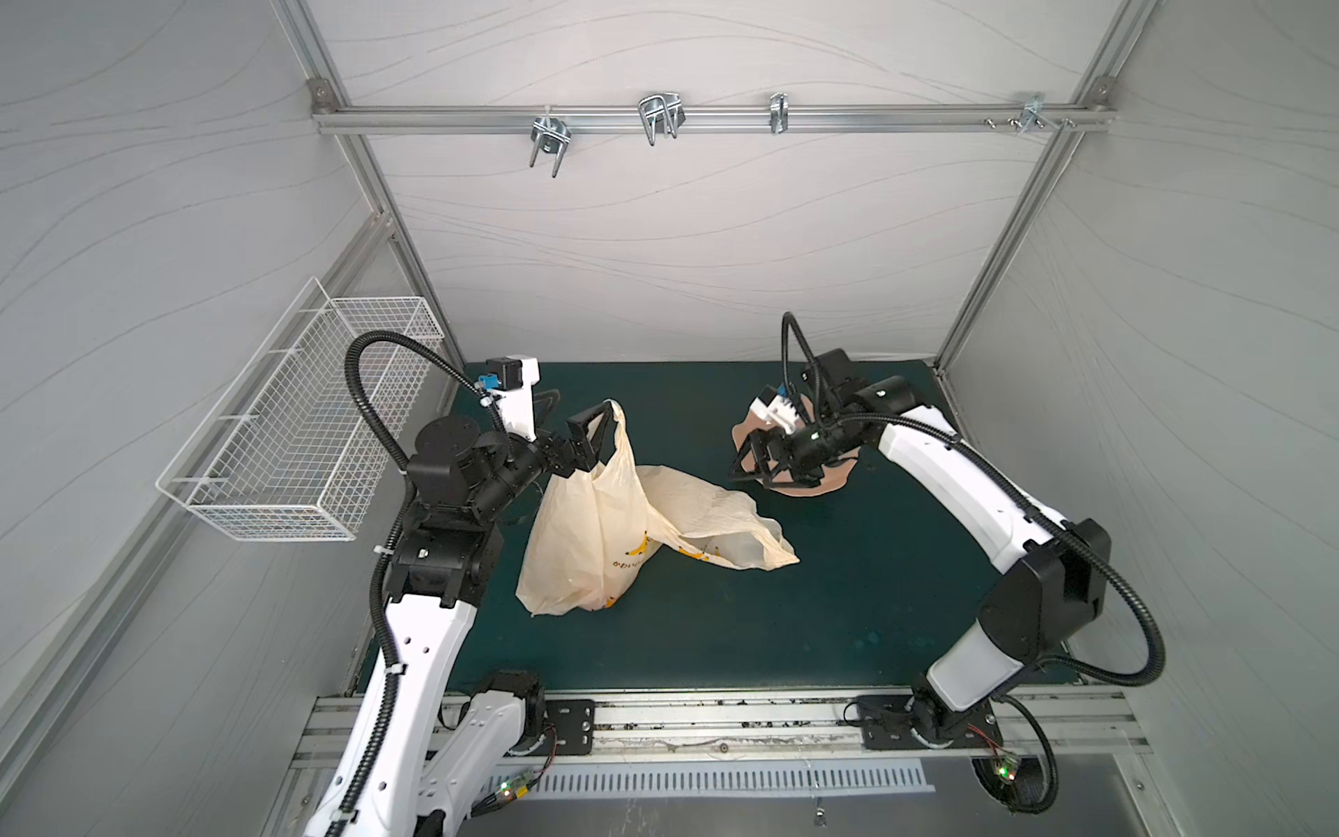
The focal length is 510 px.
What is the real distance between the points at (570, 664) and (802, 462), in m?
0.49
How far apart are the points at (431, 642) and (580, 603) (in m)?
0.37
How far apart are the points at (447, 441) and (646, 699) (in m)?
0.54
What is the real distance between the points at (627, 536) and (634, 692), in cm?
28.7
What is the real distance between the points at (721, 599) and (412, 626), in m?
0.55
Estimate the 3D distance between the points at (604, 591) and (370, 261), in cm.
68.2
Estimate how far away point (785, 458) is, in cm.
68.3
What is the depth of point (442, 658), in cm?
44.2
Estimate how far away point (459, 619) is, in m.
0.45
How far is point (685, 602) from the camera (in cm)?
88.6
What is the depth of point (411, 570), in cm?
46.1
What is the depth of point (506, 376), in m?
0.53
